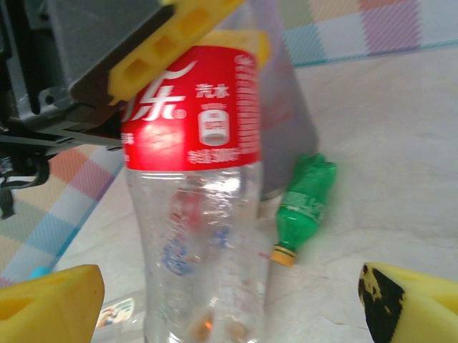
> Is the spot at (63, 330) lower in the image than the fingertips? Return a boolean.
True
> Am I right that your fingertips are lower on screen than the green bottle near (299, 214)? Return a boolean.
True
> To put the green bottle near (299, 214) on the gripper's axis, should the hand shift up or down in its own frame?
Down
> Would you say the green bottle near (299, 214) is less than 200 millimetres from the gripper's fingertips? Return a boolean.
False
